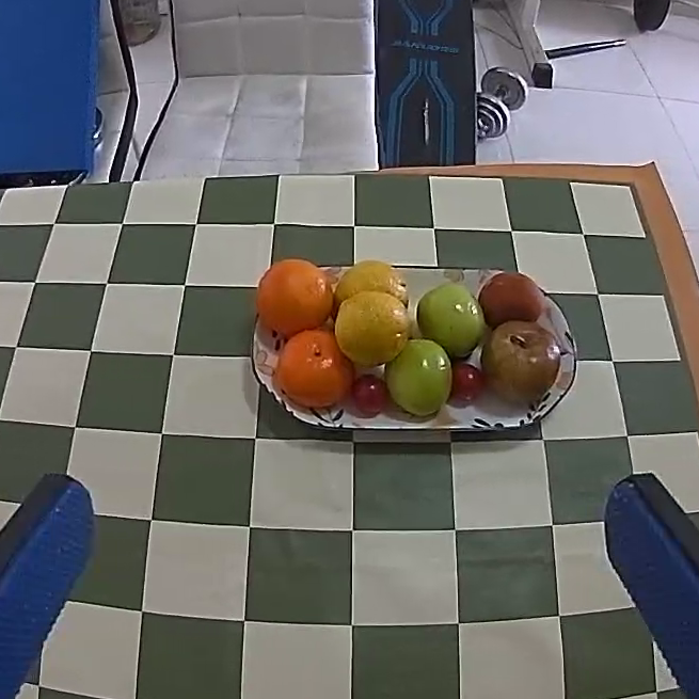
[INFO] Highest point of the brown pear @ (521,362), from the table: 6.3 centimetres
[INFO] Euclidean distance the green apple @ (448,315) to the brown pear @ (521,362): 7.1 centimetres
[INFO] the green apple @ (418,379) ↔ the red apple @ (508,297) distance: 10.7 centimetres
